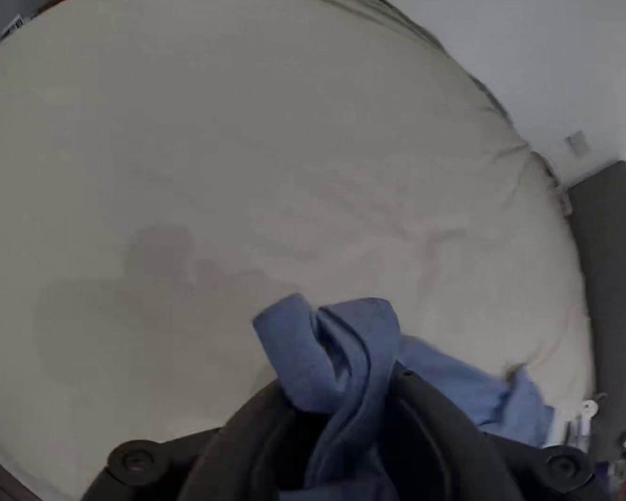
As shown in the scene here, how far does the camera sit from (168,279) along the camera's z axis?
0.683 feet

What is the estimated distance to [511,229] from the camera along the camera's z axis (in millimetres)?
525

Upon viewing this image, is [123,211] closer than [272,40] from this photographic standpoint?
Yes

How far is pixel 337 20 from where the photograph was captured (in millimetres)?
503

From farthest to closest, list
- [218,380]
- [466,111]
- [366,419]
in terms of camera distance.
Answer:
1. [466,111]
2. [218,380]
3. [366,419]

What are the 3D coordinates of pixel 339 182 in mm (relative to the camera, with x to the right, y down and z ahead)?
(32, -84, 323)

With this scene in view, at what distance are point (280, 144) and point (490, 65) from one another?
45.87 inches

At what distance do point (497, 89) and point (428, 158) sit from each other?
0.953m

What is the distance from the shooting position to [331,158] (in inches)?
13.02

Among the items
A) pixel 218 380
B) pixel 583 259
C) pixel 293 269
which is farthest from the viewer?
pixel 583 259

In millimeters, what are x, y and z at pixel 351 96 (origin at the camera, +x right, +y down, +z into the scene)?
(58, -261, 401)

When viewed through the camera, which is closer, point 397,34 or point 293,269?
point 293,269

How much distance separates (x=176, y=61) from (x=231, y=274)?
302mm

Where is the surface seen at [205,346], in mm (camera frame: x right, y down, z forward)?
(-91, 78, 204)

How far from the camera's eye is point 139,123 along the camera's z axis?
23.5cm

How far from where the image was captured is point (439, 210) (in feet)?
1.308

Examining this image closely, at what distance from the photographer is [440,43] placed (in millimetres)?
828

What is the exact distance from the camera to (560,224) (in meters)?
0.892

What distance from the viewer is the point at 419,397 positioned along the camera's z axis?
72mm

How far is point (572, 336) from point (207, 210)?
3.600 ft

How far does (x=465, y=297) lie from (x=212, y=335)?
13.90 inches

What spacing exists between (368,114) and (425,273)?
0.274 m

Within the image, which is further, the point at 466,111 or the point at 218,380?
the point at 466,111
